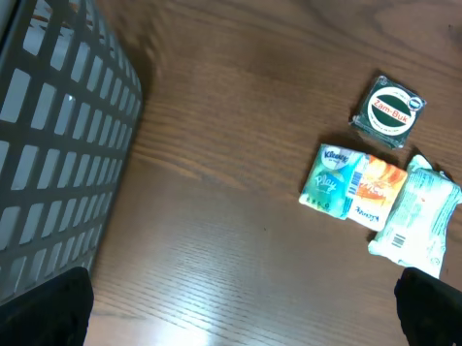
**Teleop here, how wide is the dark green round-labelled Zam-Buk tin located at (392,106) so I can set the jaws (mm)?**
63 millimetres.

